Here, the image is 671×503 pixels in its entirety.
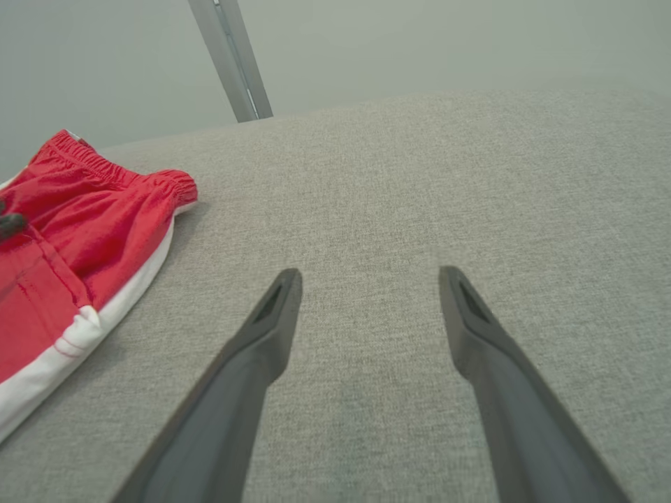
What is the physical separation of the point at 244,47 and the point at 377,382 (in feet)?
2.141

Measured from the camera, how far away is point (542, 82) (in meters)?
0.333

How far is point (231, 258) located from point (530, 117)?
26.2cm

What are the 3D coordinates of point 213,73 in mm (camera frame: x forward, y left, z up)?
(634, 220, 324)

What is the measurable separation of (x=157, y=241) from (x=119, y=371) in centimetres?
7.4

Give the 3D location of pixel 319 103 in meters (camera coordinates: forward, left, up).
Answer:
(0.674, 0.031, 0.290)

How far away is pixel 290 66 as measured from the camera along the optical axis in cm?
63.3

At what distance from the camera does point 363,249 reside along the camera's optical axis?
0.194 m

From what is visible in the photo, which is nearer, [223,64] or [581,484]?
[581,484]

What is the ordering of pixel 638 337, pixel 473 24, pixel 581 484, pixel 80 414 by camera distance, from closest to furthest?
pixel 581 484
pixel 638 337
pixel 80 414
pixel 473 24

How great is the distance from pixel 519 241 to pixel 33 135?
0.920 m

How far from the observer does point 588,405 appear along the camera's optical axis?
120 mm

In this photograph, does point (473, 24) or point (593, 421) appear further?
point (473, 24)

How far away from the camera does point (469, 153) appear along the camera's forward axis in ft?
0.809

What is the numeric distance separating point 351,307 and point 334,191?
98 mm

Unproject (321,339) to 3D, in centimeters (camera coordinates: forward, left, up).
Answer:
(15.9, 0.6, -4.1)

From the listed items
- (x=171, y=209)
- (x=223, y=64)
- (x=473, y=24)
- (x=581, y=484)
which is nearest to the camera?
(x=581, y=484)

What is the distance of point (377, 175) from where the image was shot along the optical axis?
0.801 ft

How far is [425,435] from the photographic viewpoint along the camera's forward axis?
126 mm

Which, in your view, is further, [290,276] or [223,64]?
[223,64]

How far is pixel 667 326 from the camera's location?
13.2 cm

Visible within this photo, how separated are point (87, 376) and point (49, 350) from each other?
0.068 ft

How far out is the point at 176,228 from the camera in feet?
0.781
